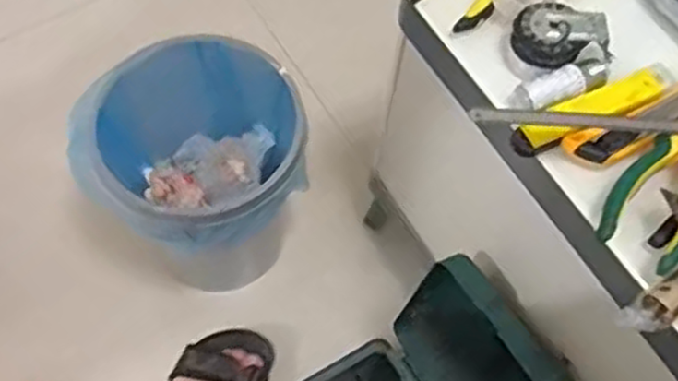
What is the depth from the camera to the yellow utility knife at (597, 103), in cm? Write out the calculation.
Edges: (511, 143), (671, 76)
Actual size across the view ≈ 13.1 cm
Size in pixels = sqrt((671 - 511)^2 + (143 - 76)^2) = 173 px
Focal length ≈ 730 px
Distance from the camera = focal length * actual size / size in pixels = 730 * 13.1 / 173 = 55.3 cm
